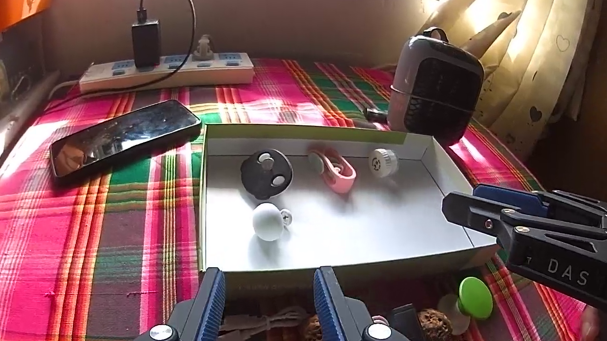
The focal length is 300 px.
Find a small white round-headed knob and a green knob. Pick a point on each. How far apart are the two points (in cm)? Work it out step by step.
Small white round-headed knob: pixel (269, 221), depth ≈ 19.8 cm
Green knob: pixel (475, 301), depth ≈ 15.4 cm
Offset across the image ≈ 14.7 cm
Depth offset = 19.8 − 15.4 = 4.4 cm
Distance = √(offset across the image² + depth offset²) = √(14.7² + 4.4²) = 15.3 cm
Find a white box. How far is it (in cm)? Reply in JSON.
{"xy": [387, 229], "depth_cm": 23.2}
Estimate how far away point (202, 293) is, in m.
0.099
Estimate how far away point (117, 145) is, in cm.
25.8
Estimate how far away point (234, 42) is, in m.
0.509
